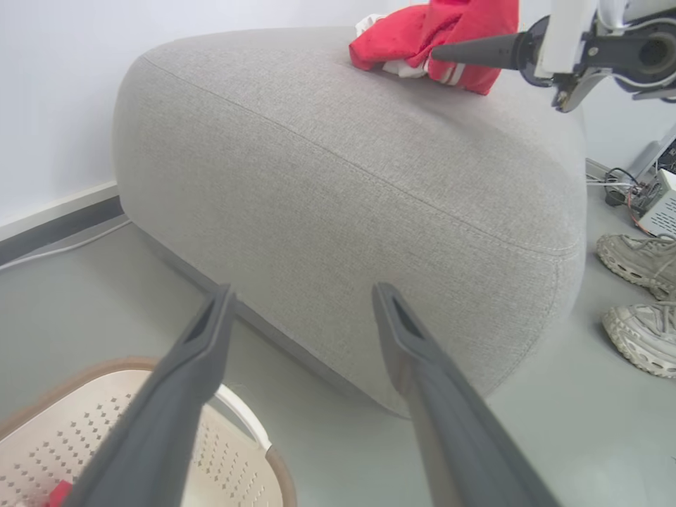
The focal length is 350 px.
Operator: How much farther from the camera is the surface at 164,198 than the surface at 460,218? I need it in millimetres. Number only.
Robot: 120
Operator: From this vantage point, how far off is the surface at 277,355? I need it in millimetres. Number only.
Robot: 513
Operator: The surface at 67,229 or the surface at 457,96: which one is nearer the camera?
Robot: surface at 457,96
